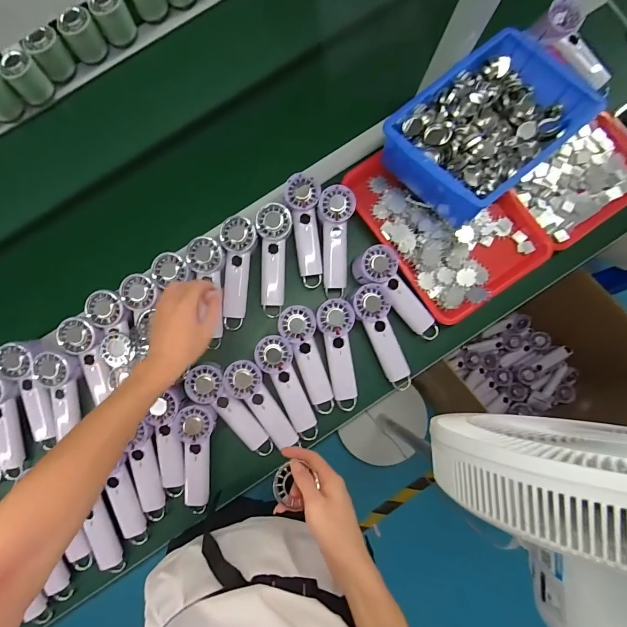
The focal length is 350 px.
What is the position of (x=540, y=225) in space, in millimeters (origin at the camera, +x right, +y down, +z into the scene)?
(408, -158, 696)

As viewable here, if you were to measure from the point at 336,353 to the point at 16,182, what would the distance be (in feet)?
2.89

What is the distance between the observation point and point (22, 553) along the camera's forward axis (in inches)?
10.34

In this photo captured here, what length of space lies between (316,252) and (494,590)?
4.982ft

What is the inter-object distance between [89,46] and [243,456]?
845mm

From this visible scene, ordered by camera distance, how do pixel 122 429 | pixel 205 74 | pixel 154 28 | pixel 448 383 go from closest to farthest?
pixel 122 429, pixel 154 28, pixel 205 74, pixel 448 383

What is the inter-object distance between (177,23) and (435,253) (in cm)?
73.1

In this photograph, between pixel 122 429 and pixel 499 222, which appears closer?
pixel 122 429

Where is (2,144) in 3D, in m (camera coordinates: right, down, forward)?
(-0.686, -0.370, 0.732)

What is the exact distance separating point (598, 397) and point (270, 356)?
3.736 feet

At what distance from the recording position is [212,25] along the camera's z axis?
2.588ft

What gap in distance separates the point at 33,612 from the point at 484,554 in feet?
4.69

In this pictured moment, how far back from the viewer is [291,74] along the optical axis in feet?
2.45

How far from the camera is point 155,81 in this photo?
811mm

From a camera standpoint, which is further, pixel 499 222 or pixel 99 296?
pixel 499 222

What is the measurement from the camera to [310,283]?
655 millimetres

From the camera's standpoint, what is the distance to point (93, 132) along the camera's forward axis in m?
0.82

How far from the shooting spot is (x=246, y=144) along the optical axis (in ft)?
2.61

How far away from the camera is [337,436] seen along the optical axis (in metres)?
1.33

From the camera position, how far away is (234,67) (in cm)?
85.2

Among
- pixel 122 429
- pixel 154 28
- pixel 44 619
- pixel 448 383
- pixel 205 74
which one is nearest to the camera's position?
pixel 122 429

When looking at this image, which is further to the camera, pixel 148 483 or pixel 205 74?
pixel 205 74

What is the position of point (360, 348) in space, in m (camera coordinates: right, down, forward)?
(0.078, 0.062, 0.625)
